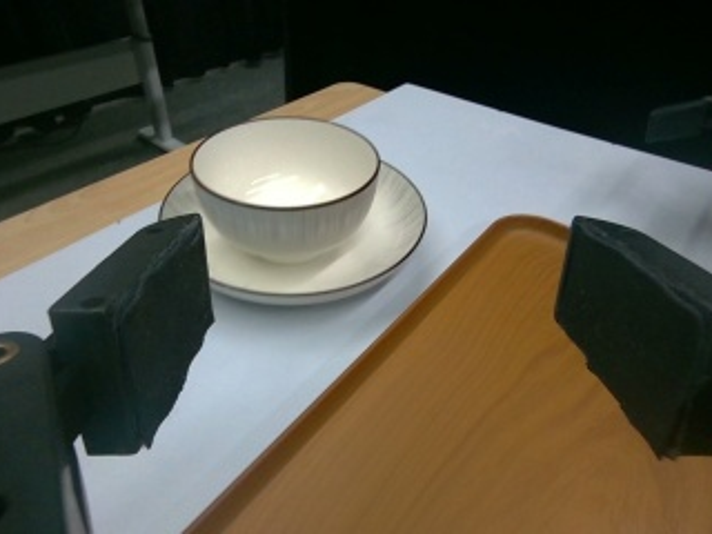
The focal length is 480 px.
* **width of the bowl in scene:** 10.4cm.
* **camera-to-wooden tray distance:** 23.6cm.
